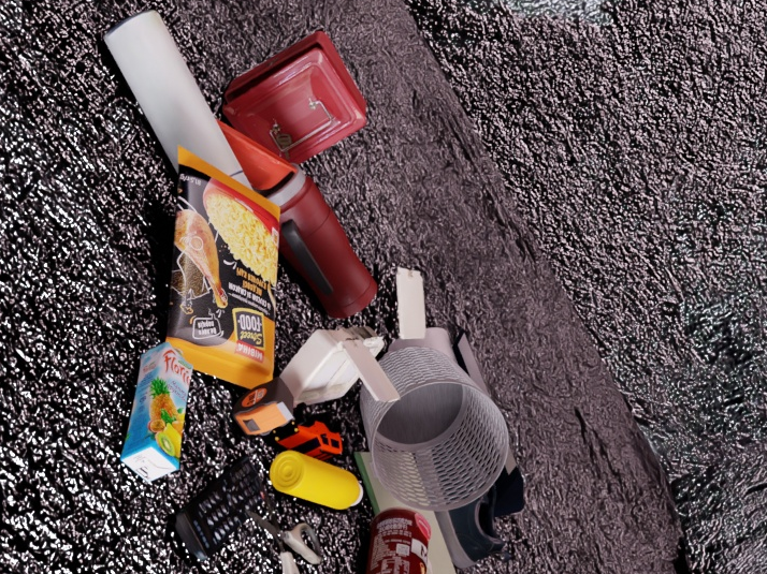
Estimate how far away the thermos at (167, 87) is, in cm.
107.2
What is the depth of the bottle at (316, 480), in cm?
104.6
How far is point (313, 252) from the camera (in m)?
1.202
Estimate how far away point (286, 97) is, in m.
1.252
